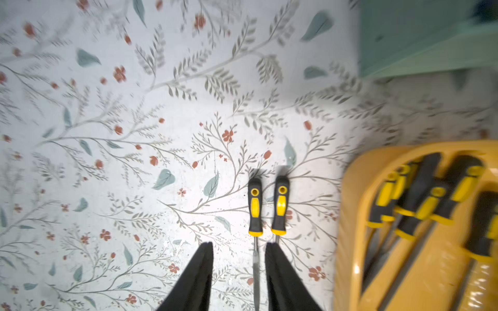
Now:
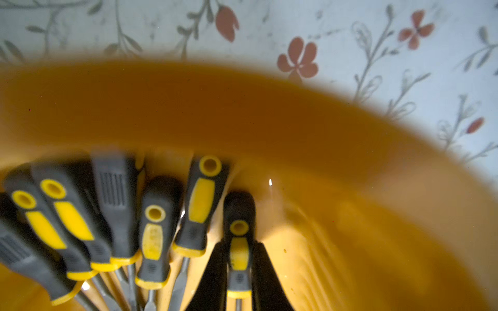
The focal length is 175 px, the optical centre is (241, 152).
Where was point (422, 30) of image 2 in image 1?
out of view
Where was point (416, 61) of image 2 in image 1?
out of view
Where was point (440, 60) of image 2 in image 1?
out of view
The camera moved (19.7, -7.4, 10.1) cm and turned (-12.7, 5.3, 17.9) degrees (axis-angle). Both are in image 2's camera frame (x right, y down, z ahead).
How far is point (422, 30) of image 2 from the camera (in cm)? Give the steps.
In image 1: out of view, so can't triangulate
Depth by eye ≈ 6.8 cm
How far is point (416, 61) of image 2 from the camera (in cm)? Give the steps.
In image 1: out of view, so can't triangulate
Depth by eye ≈ 7.2 cm
